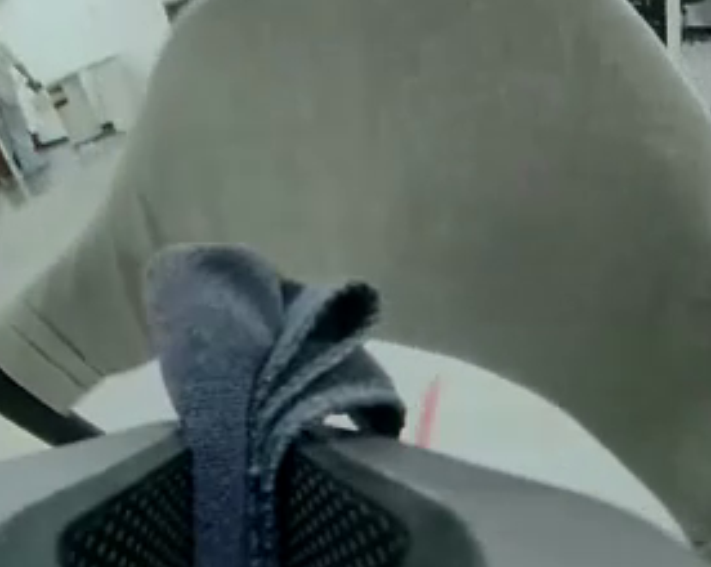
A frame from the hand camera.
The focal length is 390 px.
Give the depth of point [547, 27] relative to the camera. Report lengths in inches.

Close to 6 in.

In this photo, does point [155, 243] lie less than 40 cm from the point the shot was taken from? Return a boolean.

true

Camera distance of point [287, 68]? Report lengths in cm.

Looks like 20 cm.

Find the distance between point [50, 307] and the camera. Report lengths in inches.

I'd say 9 in.

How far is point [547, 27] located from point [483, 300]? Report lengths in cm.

approx 14 cm

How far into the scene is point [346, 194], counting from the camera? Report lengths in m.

Close to 0.23 m.

